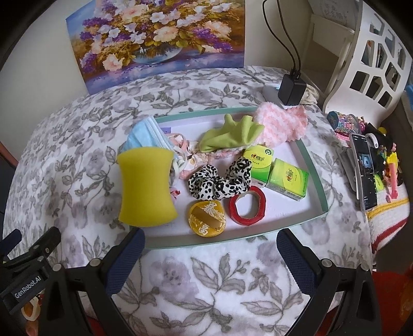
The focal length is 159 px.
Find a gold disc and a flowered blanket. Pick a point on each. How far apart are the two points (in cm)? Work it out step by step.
Gold disc: at (206, 218), depth ≈ 20.8 cm
Flowered blanket: at (206, 284), depth ≈ 18.5 cm
Difference across the image ≈ 9.1 cm
Depth difference = 20.8 − 18.5 = 2.3 cm
Total distance = √(difference across the image² + depth difference²) = √(9.1² + 2.3²) = 9.4 cm
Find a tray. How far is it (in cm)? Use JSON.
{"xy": [313, 176], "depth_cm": 22.8}
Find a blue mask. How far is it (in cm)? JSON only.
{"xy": [145, 134], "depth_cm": 21.7}
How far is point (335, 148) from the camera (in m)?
0.280
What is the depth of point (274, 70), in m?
0.432
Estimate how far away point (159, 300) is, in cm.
17.2
